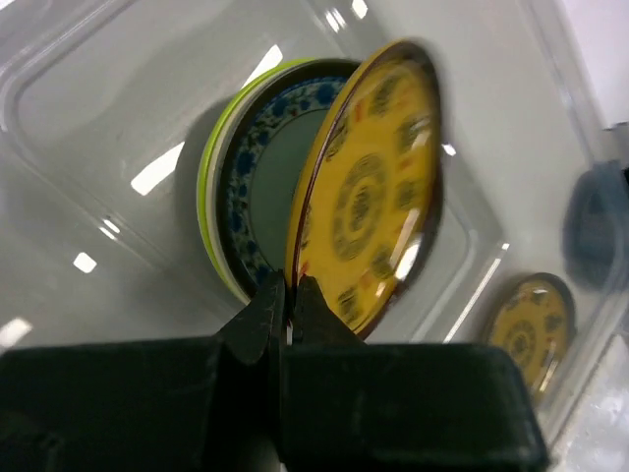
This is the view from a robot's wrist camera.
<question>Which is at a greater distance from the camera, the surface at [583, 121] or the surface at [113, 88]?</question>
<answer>the surface at [583, 121]</answer>
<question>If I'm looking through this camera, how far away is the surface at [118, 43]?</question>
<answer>around 7.5 inches</answer>
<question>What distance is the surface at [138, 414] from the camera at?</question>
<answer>around 1.2 inches</answer>
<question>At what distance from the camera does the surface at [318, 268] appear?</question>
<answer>around 7.2 inches</answer>
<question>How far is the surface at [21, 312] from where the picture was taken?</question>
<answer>around 7.2 inches</answer>
